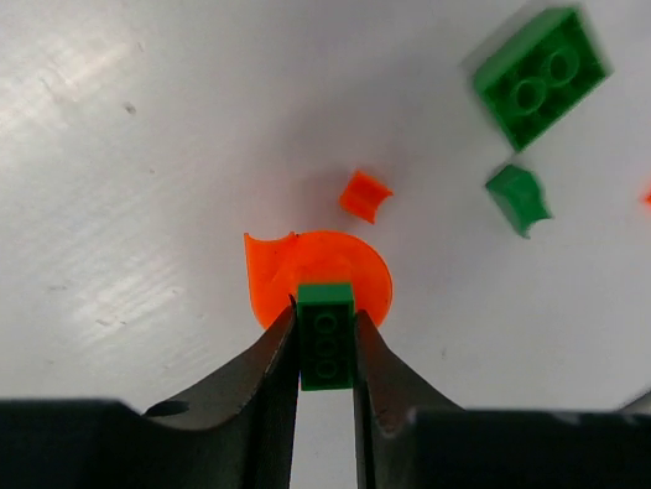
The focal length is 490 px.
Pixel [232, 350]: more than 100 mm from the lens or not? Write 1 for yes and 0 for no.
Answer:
1
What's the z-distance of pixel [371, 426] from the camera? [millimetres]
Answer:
Maybe 33 mm.
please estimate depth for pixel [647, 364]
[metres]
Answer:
Estimated at 0.264 m.
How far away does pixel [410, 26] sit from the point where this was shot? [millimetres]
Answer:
176 mm or so.
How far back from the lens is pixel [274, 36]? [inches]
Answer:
Depth: 6.7 in.
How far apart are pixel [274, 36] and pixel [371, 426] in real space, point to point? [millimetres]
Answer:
The distance is about 162 mm.
